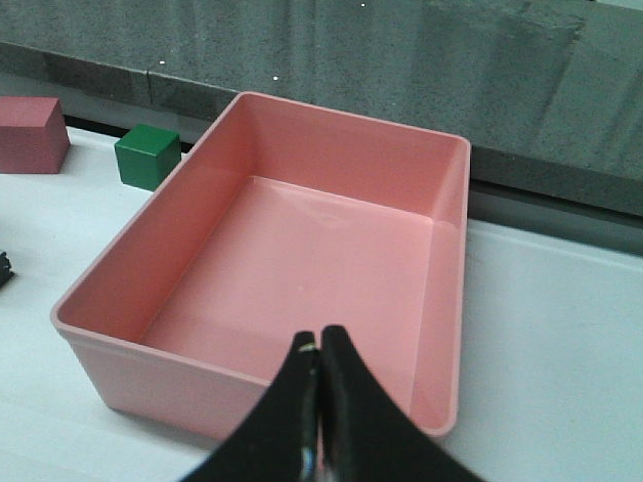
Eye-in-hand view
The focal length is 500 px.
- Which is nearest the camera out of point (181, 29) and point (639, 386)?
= point (639, 386)
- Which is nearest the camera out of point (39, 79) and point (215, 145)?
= point (215, 145)
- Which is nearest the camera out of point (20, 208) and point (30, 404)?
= point (30, 404)
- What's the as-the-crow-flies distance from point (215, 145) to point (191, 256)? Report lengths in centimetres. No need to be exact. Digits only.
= 11
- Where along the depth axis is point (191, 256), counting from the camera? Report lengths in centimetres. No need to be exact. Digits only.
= 47
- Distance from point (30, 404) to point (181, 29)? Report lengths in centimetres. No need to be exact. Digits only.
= 47
